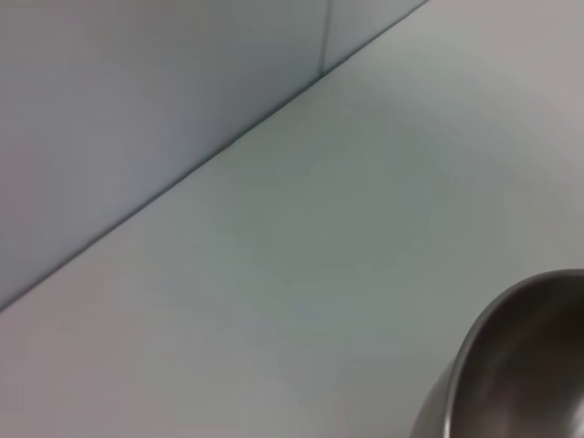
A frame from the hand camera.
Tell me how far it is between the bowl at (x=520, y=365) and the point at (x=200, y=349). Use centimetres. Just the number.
18.1
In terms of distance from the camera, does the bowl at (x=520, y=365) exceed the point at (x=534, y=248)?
no
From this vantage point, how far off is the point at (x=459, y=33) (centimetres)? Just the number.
54.4
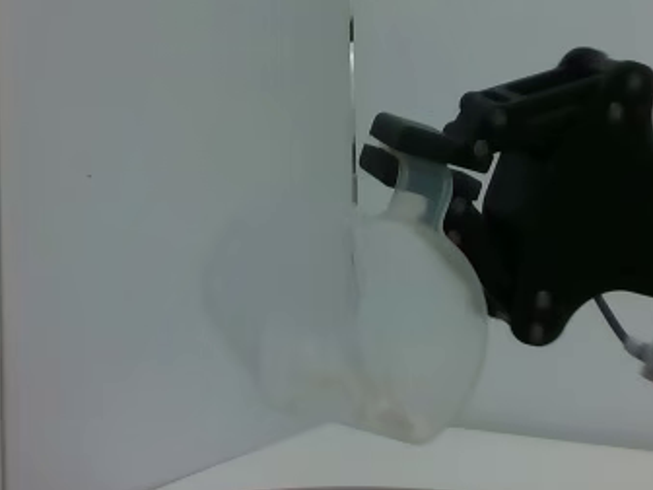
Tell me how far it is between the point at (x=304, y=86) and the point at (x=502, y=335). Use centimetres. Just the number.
24.9
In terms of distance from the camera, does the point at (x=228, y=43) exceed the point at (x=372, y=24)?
no
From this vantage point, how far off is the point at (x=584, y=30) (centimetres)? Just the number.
89.2
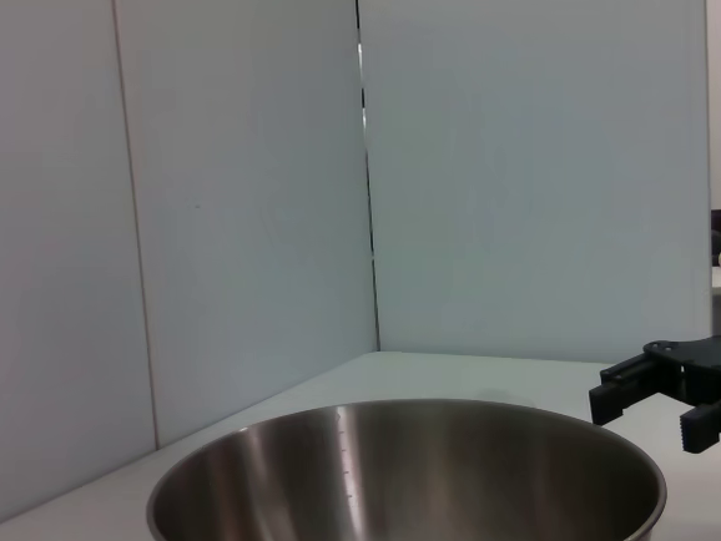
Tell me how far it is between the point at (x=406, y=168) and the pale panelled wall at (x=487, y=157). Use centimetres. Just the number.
10.8
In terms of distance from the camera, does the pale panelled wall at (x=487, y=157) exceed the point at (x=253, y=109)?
yes
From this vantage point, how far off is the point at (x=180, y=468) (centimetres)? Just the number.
35.8
